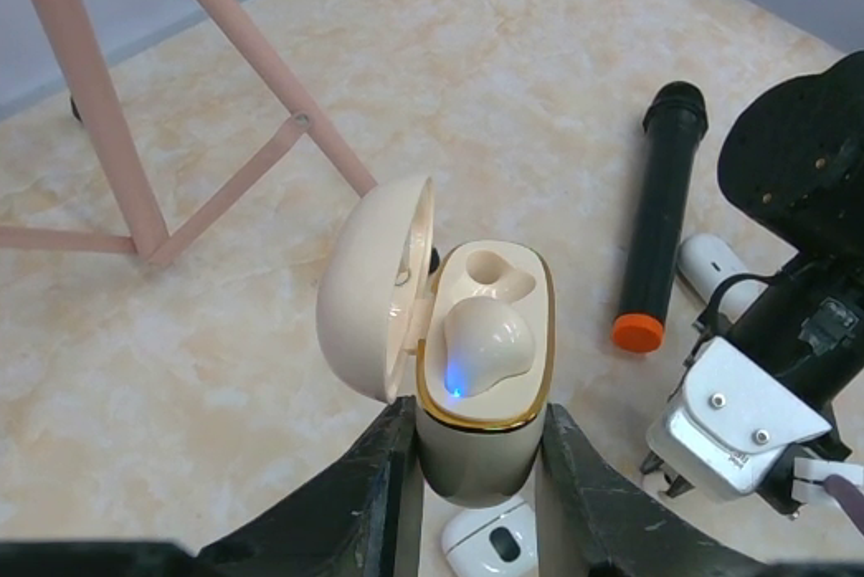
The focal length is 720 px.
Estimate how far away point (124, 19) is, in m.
0.582
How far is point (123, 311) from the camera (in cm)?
44.5
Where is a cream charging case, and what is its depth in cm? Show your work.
Location: (384, 303)
Edge pixels: (329, 262), (541, 411)
Size in the image = sqrt((541 - 329)^2 + (411 - 262)^2) = 259 px
True size ≈ 4.1 cm
Depth = focal length * true size / size in the image = 720 * 4.1 / 259 = 11.4 cm
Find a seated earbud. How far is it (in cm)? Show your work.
Location: (491, 346)
Edge pixels: (487, 298), (490, 387)
Size in the image = sqrt((490 - 487)^2 + (387 - 298)^2) = 89 px
True size ≈ 1.5 cm
Depth = focal length * true size / size in the image = 720 * 1.5 / 89 = 12.1 cm
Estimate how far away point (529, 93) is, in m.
0.605
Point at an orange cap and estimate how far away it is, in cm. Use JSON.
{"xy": [636, 333], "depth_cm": 45.8}
